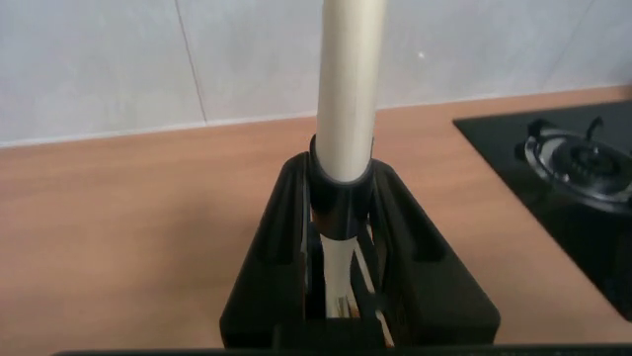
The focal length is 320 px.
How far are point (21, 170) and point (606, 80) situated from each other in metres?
1.255

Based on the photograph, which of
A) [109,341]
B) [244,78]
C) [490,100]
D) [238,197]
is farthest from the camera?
[490,100]

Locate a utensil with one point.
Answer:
(349, 89)

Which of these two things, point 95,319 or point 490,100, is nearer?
point 95,319

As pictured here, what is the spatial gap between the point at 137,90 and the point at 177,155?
0.142 m

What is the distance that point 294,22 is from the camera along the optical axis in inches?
21.06

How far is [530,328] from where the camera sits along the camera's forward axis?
0.369 meters

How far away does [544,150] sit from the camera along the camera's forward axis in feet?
1.905

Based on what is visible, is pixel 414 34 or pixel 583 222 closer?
pixel 583 222

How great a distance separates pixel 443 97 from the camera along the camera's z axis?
71.8 cm

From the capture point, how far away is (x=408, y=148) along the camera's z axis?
59.4cm

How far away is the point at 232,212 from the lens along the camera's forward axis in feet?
1.520

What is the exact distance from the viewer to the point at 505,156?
1.939ft

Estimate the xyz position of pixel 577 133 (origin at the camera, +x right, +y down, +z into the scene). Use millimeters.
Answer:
(539, -96, 657)

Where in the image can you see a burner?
(583, 159)

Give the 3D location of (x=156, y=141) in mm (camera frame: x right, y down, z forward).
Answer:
(-278, -67, 565)

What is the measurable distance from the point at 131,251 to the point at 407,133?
500 mm

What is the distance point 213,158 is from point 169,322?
0.272m

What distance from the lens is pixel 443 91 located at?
2.321 feet
